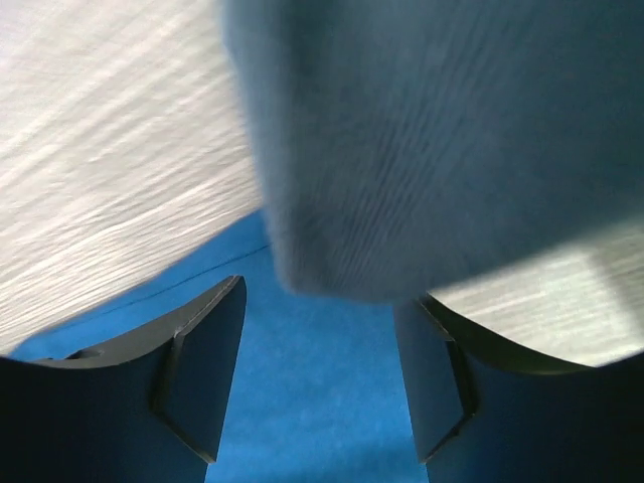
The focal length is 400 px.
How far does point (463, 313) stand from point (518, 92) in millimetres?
85

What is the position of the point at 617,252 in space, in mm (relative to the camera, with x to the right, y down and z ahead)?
(105, 4, 140)

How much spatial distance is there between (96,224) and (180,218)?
0.153 feet

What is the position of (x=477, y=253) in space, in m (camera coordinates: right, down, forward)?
(0.059, 0.005, 0.150)

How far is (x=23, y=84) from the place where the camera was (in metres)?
0.175

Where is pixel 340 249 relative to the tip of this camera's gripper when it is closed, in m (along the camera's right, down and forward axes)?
(0.010, -0.015, 0.013)

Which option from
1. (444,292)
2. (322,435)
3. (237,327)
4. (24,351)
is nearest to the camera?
(237,327)

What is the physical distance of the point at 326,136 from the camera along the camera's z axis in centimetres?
15.0

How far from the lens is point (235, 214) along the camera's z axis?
16.9 cm

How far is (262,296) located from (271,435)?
0.078 metres

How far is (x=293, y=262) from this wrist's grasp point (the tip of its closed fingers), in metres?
0.024

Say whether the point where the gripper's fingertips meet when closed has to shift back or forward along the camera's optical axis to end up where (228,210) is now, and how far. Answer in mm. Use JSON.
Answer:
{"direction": "forward", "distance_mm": 20}

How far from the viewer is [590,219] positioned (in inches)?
5.44

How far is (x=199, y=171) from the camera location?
16.7cm

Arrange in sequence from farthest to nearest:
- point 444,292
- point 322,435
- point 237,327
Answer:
point 322,435 > point 444,292 > point 237,327

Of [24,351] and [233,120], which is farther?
[24,351]

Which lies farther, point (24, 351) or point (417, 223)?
point (24, 351)

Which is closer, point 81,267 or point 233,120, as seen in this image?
point 233,120

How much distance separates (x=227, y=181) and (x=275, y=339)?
0.246 feet

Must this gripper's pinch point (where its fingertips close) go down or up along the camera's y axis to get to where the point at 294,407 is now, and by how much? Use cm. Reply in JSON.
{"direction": "down", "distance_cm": 6.3}

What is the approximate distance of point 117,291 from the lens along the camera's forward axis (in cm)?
19.6

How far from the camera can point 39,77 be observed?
0.172 m

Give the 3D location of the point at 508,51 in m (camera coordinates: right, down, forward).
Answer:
(0.061, -0.062, 0.128)

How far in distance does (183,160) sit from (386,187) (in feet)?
0.284

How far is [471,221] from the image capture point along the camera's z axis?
0.147 m

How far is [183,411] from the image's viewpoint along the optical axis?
0.087 m

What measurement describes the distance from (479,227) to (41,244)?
0.684 feet
